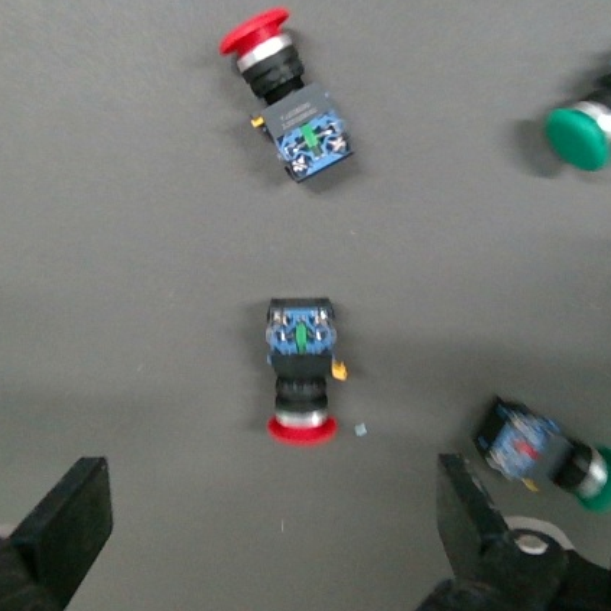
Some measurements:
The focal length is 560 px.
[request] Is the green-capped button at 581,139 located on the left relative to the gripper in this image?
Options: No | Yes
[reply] No
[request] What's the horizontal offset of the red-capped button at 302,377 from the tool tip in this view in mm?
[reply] Right 6 millimetres
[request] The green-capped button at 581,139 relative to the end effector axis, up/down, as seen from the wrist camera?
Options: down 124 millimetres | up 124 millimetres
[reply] up 124 millimetres
